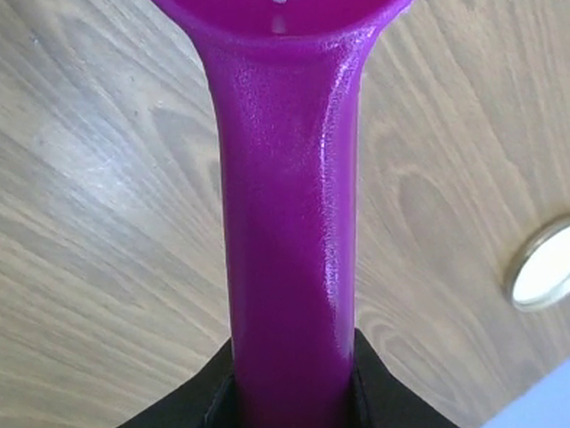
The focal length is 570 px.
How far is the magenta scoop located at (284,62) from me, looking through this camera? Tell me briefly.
Roughly 8.4 cm from the viewpoint.
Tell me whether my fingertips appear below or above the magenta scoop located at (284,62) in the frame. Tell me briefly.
The fingertips appear below the magenta scoop located at (284,62) in the frame.
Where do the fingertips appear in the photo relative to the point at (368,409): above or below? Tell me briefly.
In the photo, the fingertips are above the point at (368,409).
